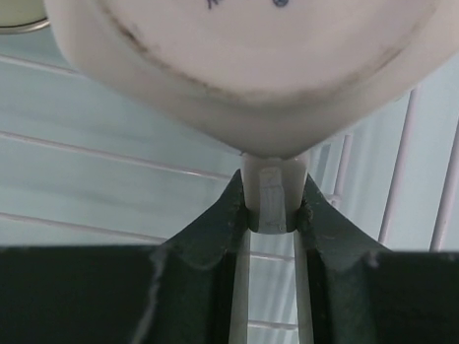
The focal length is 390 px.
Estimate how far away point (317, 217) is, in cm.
9.7
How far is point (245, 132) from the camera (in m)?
0.082
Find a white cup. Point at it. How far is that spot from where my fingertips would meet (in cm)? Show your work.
Where the fingertips would meet: at (274, 180), depth ≈ 14.9 cm
White cup: at (256, 3), depth ≈ 7.3 cm
Ahead = object depth − fingertip depth = 7.3 − 14.9 = -7.6 cm
Right of the fingertips ≈ -0.2 cm
Down from the fingertips ≈ -4.2 cm
Distance = √(ahead² + right² + down²) = √((-7.6)² + (-0.2)² + (-4.2)²) = 8.7 cm
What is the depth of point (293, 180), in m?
0.102
